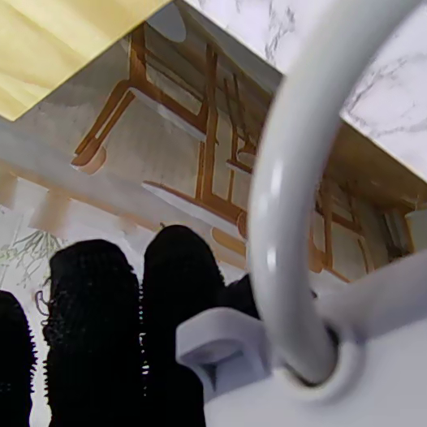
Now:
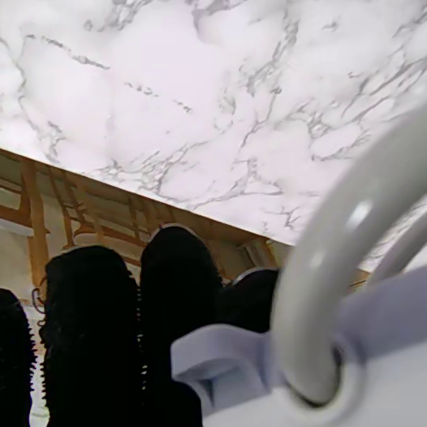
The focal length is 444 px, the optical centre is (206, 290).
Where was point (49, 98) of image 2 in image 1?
out of view
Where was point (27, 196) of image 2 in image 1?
[206, 106]
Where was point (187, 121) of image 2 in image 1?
[423, 26]
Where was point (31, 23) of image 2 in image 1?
out of view
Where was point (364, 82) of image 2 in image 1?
out of view
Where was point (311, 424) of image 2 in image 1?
moved
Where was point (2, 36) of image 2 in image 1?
out of view
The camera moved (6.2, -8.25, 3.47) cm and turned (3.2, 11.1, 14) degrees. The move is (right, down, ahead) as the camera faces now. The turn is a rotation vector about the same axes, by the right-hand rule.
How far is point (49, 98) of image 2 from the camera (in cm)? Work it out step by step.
Same point in image 1: out of view, so can't triangulate
Depth ≈ 31.9 cm
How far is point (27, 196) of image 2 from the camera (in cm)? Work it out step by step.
Same point in image 1: (206, 106)
Lens distortion: small
Corrected for the turn = (206, 106) rotated by (-3.2, -11.1, -14) degrees = (78, 146)
Parallax in x = 78 - 27 = 51 px
Pixels from centre = 78 - 206 = -128 px
Depth = (focal length × move right - pixels from centre × move ahead) / parallax = (444 × 6.2 - (-128) × 3.47) / 51 = (2752.8 - (-444.16)) / 51 = 3196.96 / 51 = 62.7 cm
